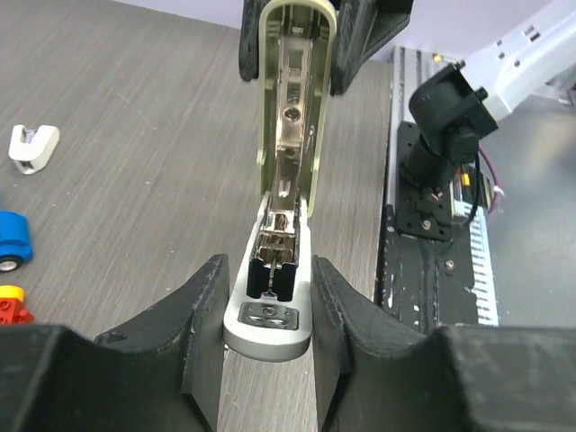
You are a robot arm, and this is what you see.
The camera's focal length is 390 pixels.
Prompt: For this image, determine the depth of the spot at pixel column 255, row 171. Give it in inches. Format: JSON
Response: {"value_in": 20.0}

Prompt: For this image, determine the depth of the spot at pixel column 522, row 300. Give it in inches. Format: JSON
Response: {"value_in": 17.7}

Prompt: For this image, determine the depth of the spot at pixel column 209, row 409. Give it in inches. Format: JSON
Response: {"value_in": 4.0}

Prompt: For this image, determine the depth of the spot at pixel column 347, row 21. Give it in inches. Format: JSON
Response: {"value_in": 5.6}

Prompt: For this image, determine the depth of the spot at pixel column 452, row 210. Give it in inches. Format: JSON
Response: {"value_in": 20.1}

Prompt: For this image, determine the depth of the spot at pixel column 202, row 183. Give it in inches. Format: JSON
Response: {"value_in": 19.1}

